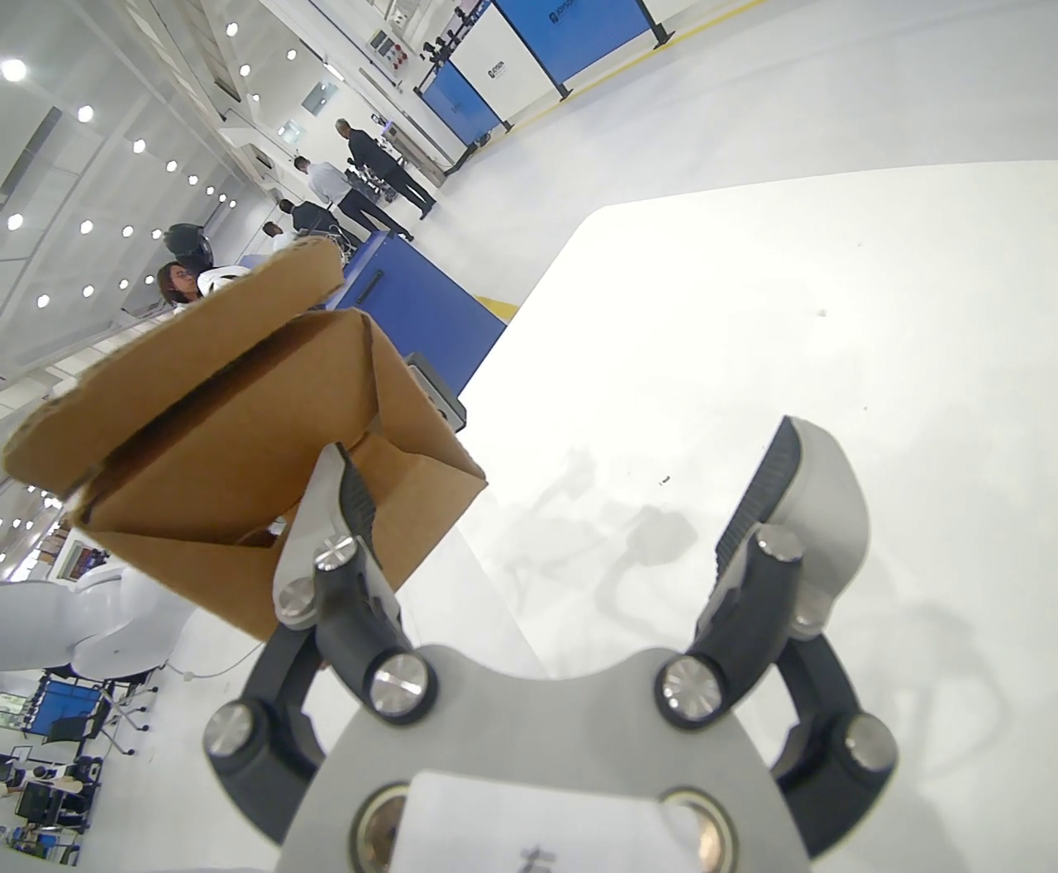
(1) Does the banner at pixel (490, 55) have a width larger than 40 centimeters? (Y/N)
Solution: Y
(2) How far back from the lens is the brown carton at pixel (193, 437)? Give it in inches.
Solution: approx. 3.8 inches
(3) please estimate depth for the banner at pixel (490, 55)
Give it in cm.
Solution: approx. 407.7 centimeters
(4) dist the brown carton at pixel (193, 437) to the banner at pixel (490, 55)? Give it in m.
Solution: approx. 5.564 meters
